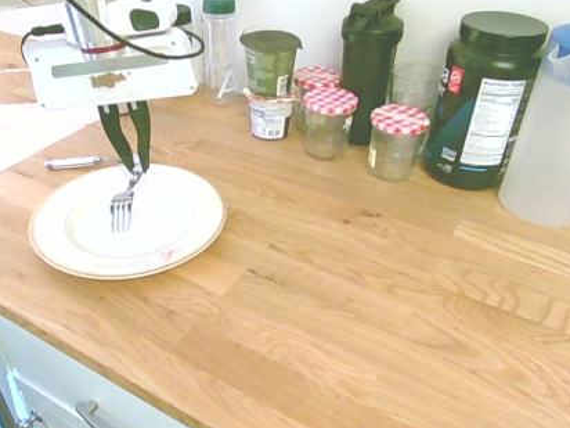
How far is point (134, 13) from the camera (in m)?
0.586
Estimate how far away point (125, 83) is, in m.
0.645
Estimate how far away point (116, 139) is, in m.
0.692
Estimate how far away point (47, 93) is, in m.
0.657
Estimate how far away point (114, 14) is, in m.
0.584
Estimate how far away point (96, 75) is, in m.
0.642
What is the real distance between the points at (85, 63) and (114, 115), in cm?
7.0
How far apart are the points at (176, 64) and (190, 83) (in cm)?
2.7
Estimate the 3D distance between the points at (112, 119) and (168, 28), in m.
0.140
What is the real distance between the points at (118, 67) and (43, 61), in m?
0.087
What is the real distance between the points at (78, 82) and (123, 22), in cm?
10.0
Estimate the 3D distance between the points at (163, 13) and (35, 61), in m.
0.169
